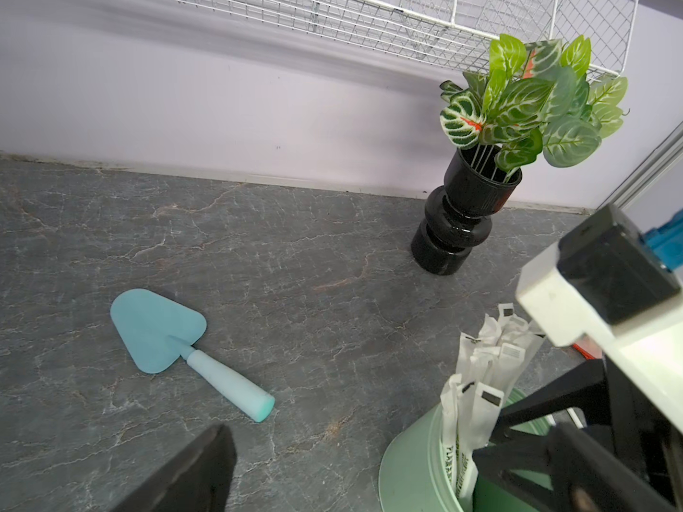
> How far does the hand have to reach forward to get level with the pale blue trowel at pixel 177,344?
Looks like 21.1 cm.
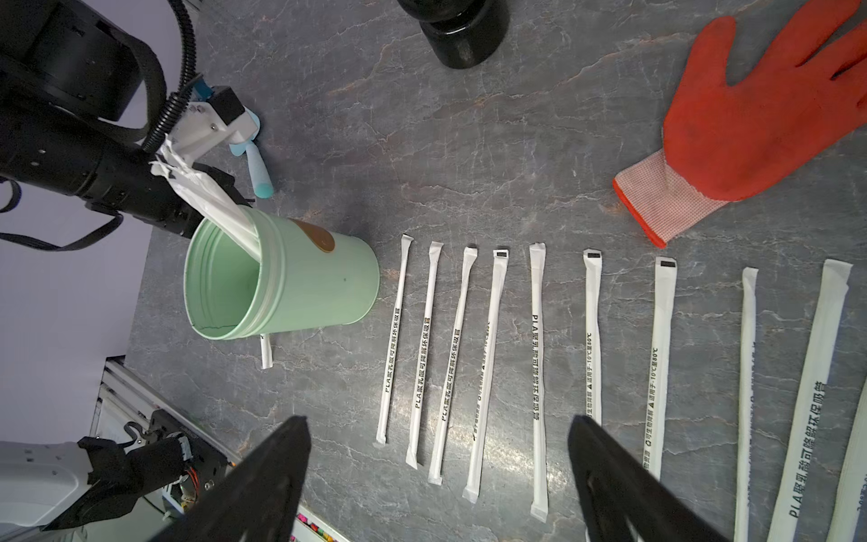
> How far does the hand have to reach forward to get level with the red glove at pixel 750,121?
Looks like 19.2 cm.
